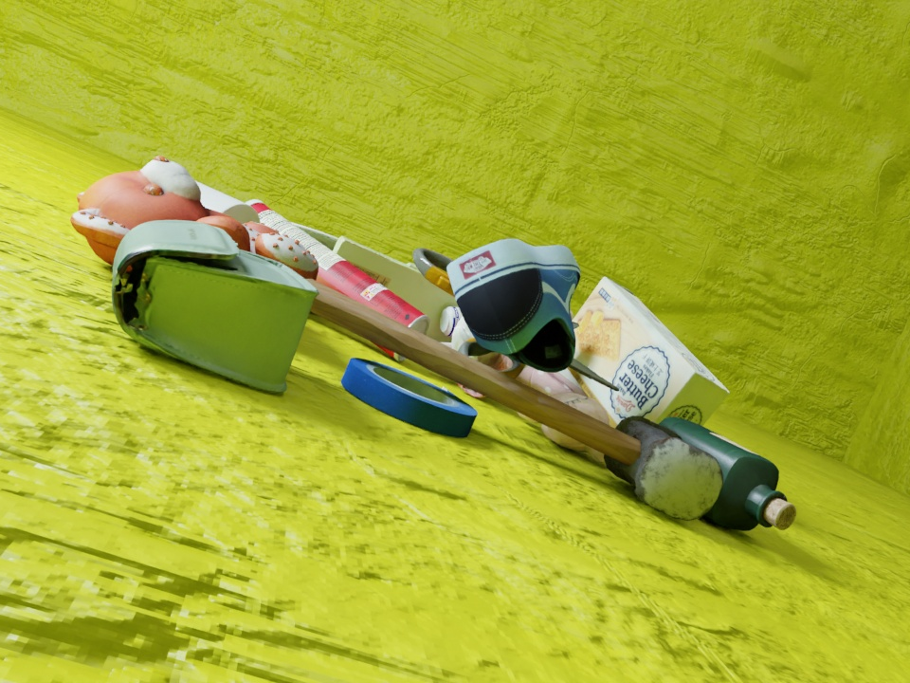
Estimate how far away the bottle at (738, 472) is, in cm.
69.0
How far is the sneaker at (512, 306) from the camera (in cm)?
69.2
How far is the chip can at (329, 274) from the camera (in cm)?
83.2
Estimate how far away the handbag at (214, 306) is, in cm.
49.9
